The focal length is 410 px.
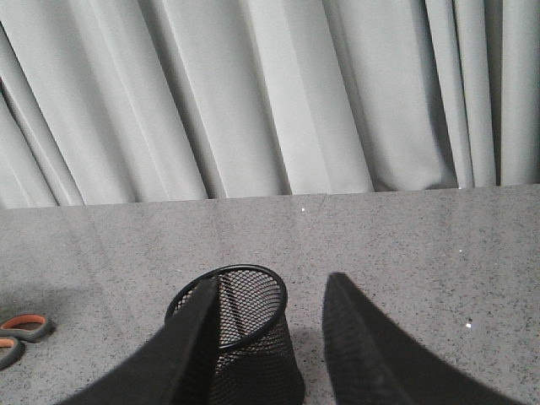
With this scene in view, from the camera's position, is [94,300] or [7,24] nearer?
[94,300]

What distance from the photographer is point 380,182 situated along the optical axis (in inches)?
26.28

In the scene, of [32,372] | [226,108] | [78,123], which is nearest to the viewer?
[32,372]

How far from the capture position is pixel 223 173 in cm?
69.2

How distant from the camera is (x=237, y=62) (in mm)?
613

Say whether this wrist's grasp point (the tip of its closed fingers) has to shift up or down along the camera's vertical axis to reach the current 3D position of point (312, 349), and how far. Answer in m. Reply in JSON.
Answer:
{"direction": "down", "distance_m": 0.107}

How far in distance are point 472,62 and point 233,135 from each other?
0.347m

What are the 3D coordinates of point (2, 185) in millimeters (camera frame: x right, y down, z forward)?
(-576, -18, 886)

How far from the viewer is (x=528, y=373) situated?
0.306 m

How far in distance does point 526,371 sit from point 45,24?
75.4 centimetres

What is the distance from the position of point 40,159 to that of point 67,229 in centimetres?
17.3

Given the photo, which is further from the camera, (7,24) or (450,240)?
(7,24)

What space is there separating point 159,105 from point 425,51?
1.313 feet

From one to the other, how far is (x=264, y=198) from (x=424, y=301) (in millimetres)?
334

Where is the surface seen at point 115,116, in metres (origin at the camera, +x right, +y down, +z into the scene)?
(-0.277, -0.134, 0.727)

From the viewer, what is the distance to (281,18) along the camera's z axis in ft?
1.796

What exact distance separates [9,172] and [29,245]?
231 mm

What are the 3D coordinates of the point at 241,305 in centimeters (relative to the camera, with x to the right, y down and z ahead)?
(-2.6, 9.4, 34.7)

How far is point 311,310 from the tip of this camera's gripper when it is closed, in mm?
311

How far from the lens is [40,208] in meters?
0.864

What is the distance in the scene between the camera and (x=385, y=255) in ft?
1.549

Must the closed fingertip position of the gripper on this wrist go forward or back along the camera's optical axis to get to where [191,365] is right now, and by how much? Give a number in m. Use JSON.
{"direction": "back", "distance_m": 0.032}

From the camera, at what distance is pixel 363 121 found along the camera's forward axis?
62.7cm

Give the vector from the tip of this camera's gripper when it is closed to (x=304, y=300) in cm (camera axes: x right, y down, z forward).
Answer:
(3.1, 8.0, 31.4)

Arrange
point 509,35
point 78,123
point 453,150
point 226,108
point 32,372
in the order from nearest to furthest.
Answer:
point 32,372
point 509,35
point 453,150
point 226,108
point 78,123

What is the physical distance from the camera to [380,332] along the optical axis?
0.265 feet

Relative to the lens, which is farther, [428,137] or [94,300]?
[428,137]
